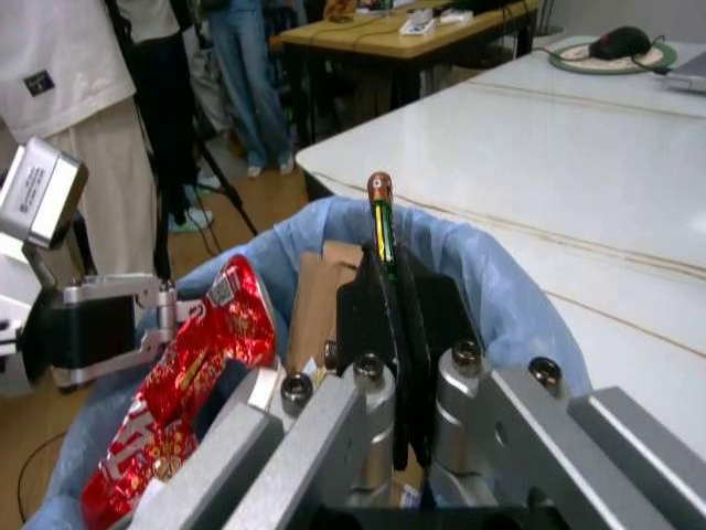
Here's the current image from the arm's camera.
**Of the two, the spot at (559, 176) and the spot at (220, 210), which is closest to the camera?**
spot at (559, 176)

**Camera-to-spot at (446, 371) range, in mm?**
89

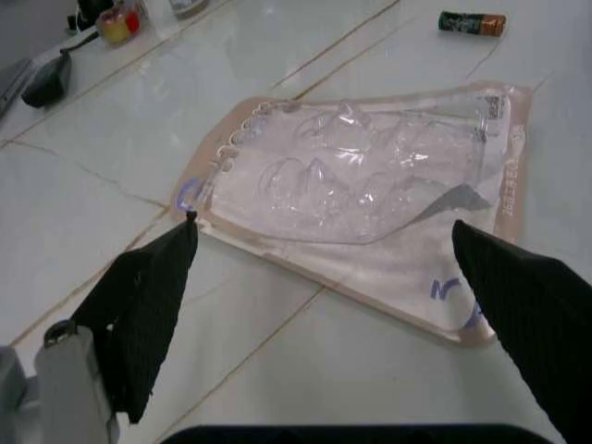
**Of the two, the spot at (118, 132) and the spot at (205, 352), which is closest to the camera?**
spot at (205, 352)

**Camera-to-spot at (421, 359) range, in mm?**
116

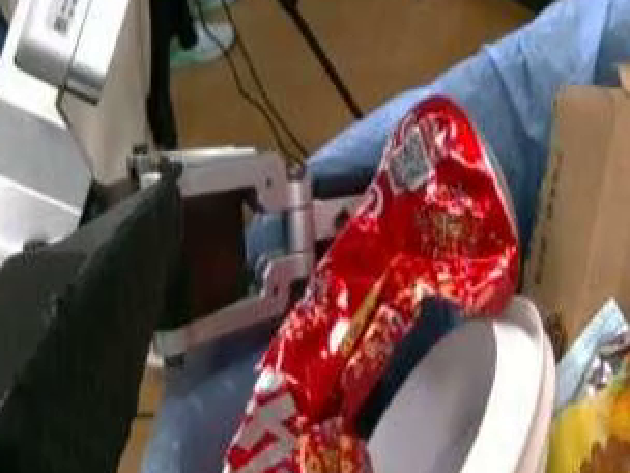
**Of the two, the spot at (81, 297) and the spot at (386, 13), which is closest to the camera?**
spot at (81, 297)

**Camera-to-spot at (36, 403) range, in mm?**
79

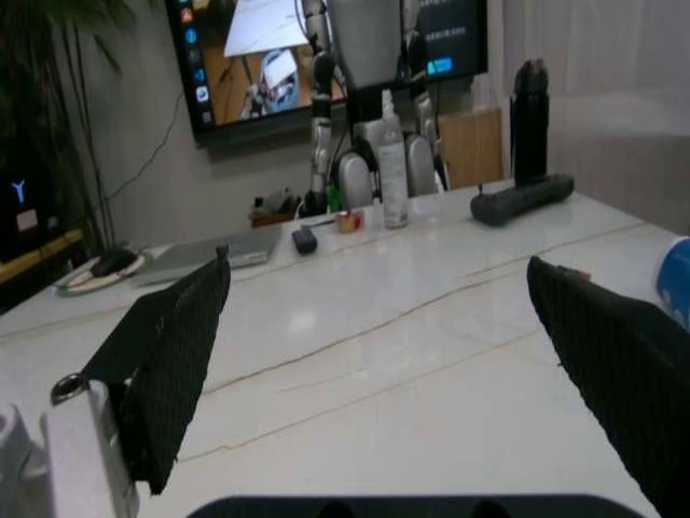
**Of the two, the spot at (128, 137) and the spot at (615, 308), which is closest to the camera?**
spot at (615, 308)

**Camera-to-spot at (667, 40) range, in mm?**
1099

